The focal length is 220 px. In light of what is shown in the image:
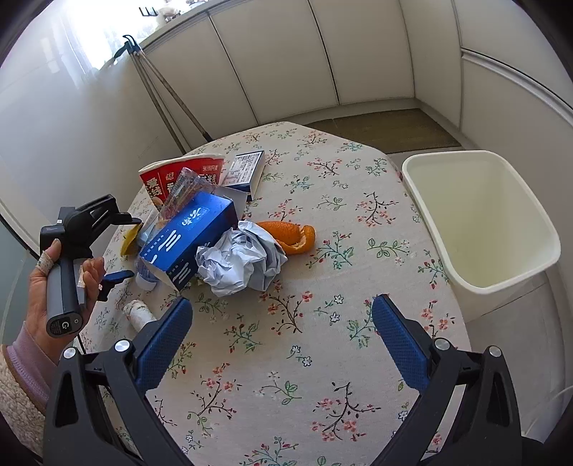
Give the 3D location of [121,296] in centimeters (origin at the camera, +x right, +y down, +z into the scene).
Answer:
(-27.1, 10.0, 29.3)

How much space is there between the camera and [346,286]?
7.79 inches

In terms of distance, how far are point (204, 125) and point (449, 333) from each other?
117.1 cm

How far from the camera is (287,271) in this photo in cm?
22.9

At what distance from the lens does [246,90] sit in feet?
2.711

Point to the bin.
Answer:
(480, 215)

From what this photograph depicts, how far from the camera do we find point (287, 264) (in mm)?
234

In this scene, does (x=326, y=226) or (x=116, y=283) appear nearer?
(x=326, y=226)

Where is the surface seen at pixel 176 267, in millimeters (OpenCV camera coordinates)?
(-96, 27, 183)

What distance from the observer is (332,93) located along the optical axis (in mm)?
831

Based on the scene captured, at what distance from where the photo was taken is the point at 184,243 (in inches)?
7.62

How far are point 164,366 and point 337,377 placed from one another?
0.138 metres

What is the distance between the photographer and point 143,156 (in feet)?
2.380

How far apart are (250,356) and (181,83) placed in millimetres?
1099

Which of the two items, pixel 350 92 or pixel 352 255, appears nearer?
pixel 352 255

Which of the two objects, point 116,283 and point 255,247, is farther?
point 116,283

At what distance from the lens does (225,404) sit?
0.157 metres

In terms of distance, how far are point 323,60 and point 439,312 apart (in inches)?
38.87
